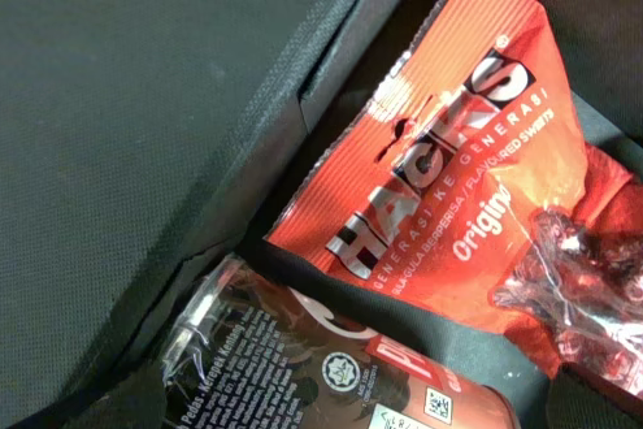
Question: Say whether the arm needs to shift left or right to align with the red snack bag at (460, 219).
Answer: right

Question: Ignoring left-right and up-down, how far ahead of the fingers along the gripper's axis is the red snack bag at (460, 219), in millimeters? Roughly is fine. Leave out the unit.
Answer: 46

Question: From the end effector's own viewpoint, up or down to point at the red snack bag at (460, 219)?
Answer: up

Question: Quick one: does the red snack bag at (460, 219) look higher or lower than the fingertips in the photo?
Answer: higher

